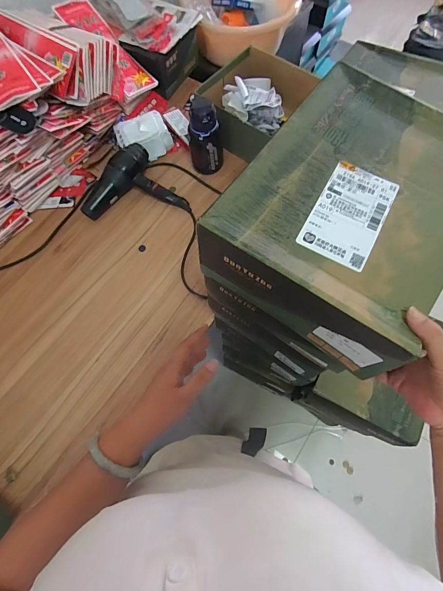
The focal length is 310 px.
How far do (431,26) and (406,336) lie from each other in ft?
5.113

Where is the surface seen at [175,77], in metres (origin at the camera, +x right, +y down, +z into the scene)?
(-0.149, -0.706, 1.020)

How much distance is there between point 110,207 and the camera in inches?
34.84

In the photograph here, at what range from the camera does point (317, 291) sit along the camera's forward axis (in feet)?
1.005

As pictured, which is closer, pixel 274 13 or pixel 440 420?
pixel 440 420

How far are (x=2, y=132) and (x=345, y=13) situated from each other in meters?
2.033

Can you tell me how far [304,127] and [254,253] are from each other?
18.9 centimetres

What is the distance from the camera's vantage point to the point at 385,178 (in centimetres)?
37.2

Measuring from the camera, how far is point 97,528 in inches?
9.83

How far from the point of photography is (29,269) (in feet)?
2.723

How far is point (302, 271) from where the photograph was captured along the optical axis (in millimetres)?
321

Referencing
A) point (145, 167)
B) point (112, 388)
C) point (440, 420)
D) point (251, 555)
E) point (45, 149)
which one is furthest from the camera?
point (145, 167)

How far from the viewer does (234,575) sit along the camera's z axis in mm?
199

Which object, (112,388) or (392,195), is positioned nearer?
(392,195)

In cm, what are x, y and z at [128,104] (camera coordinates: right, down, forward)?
(-27.7, -56.8, 93.3)

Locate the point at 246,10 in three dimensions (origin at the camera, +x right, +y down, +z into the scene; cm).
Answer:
(9.4, -105.6, 116.3)

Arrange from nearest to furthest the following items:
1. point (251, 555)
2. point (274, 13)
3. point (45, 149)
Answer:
point (251, 555)
point (45, 149)
point (274, 13)

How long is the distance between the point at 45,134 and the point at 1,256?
33.9 centimetres

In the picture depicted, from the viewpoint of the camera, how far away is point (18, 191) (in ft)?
2.704

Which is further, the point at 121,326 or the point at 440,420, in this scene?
the point at 121,326

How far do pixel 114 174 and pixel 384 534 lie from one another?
1.541m

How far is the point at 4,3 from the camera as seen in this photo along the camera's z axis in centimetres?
83.1

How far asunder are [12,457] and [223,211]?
2.250 feet
